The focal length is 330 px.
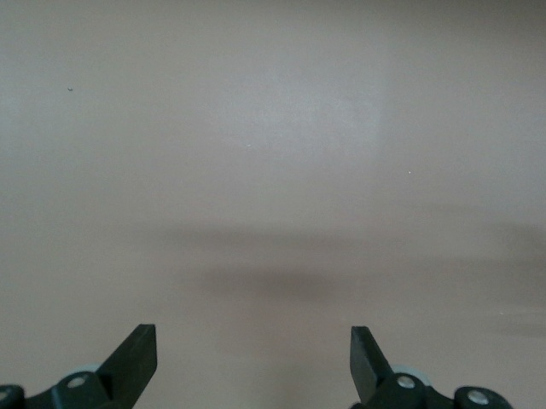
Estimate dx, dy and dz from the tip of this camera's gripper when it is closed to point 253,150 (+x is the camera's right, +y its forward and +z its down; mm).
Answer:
(-26, 390, -159)

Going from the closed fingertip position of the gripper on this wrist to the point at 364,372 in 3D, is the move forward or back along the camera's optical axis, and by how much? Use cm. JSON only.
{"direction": "back", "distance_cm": 3.8}

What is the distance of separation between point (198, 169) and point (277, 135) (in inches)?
5.70

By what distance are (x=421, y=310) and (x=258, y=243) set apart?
1.038 feet

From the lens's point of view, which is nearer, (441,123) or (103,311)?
(441,123)

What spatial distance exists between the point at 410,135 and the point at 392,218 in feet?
0.470

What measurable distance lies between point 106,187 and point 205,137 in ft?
0.632

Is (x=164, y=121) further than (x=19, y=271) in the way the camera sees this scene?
No

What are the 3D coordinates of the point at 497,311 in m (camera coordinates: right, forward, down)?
(0.399, 0.588, 0.186)

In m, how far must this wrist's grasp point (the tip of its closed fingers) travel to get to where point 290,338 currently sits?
0.470

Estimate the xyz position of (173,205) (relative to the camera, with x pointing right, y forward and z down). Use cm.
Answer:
(-17.5, 56.8, -0.4)

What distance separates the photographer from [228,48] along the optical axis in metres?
0.532

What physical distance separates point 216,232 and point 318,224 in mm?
177

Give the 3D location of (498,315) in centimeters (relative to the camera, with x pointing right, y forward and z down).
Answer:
(40.1, 58.9, 19.4)

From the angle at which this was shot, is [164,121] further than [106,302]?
No

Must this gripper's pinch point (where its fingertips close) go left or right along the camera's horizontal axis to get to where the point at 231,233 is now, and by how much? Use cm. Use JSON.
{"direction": "left", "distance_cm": 6.6}

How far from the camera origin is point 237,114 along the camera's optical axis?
54.7 centimetres

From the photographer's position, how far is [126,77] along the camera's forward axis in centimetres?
54.0

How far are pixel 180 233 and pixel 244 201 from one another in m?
0.125

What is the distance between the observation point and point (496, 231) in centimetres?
56.9

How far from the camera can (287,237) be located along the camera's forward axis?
574mm

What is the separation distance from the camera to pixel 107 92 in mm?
543

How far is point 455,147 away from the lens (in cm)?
55.0

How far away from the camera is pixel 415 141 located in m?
0.550

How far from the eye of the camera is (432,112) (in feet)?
1.781
